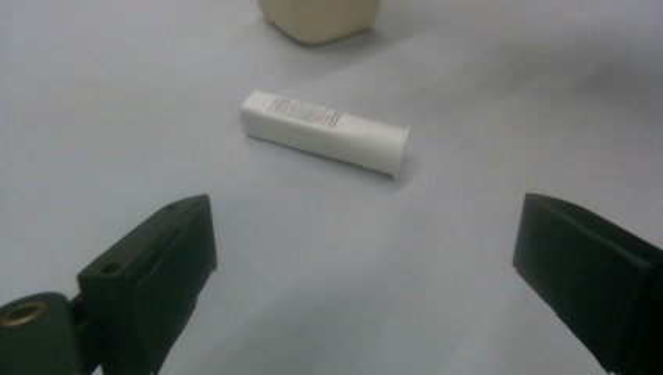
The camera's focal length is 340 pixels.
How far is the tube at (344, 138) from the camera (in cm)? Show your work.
Physical size ≈ 8.9 cm
Opposite edges: (239, 111), (402, 153)
Size in pixels = √((402 − 239)² + (153 − 111)²) = 168 px
Depth = focal length × physical size / size in pixels = 340 × 8.9 / 168 = 18.0 cm
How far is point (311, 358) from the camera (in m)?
0.122
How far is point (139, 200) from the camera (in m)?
0.160
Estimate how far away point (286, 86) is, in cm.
22.6
